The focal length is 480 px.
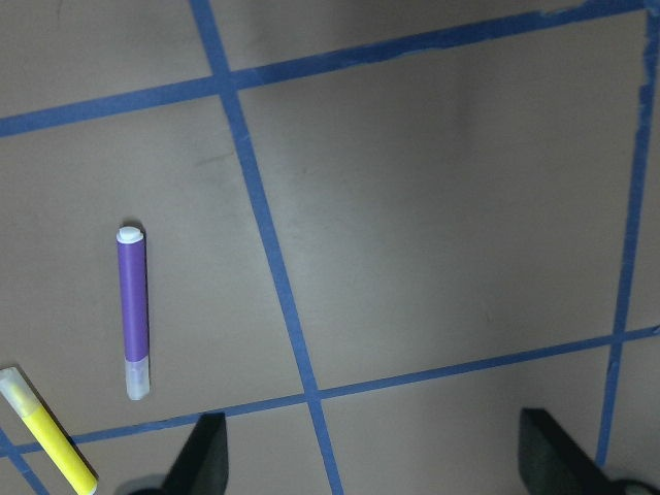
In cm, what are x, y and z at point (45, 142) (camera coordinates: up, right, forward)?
(6.0, -16.2, 26.9)

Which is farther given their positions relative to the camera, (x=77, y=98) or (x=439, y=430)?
(x=439, y=430)

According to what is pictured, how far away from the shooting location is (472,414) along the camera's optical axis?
39.6cm

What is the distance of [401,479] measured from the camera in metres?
0.43

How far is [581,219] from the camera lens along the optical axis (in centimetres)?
31.7

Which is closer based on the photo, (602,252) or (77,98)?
(77,98)

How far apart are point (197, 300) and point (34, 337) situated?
11.6cm

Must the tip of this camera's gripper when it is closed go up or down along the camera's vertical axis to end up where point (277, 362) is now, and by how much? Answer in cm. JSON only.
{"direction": "down", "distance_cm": 2.6}

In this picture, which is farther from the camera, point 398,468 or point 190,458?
point 398,468

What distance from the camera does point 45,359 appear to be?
0.34 meters

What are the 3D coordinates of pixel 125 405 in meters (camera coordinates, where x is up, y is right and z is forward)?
(-0.119, -0.157, 0.363)

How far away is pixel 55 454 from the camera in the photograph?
367 mm

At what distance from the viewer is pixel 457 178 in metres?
0.30

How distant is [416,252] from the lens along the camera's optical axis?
1.048 ft

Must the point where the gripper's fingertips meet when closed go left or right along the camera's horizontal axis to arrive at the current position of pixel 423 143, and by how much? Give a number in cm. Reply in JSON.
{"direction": "right", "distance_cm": 4.2}

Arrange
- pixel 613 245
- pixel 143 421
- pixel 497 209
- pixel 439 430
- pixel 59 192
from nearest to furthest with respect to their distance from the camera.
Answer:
pixel 59 192 < pixel 497 209 < pixel 613 245 < pixel 143 421 < pixel 439 430

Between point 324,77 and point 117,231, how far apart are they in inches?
6.20

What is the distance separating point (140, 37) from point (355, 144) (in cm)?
12.8

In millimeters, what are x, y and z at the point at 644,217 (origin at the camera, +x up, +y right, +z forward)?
(22, 209, 320)

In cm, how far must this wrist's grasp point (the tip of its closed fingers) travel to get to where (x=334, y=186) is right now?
16.5

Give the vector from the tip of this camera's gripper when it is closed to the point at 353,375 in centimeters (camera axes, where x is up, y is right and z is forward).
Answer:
(-3.9, 0.3, 20.6)

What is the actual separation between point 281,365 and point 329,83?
0.20 metres

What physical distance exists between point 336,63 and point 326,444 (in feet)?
0.98

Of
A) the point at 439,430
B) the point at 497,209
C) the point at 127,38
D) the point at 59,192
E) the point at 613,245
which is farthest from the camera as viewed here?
the point at 439,430

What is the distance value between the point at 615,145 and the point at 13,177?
1.183 ft

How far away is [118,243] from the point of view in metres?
0.29

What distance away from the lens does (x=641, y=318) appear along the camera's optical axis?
0.36 meters
